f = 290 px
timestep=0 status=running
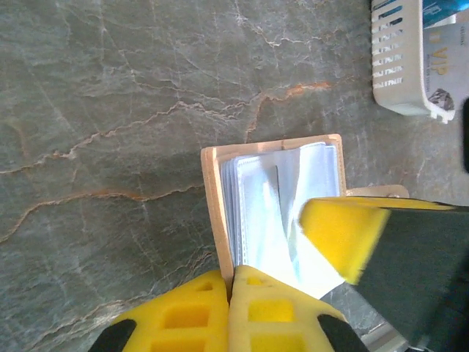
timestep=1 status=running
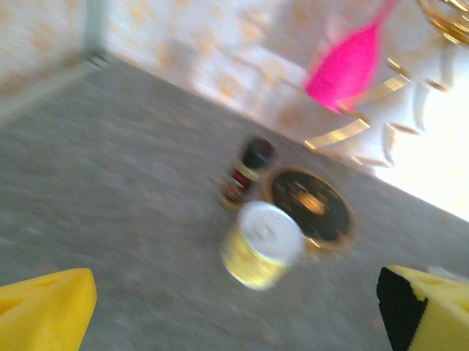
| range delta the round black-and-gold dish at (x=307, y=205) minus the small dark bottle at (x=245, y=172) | 0.08 m |
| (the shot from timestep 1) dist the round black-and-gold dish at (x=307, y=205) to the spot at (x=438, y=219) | 0.36 m |
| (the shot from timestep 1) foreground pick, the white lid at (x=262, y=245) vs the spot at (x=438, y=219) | the white lid at (x=262, y=245) |
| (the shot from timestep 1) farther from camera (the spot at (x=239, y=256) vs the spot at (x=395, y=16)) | the spot at (x=395, y=16) |
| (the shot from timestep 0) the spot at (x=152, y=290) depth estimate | 0.12 m |
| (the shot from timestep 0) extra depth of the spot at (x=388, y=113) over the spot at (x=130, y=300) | 0.16 m |
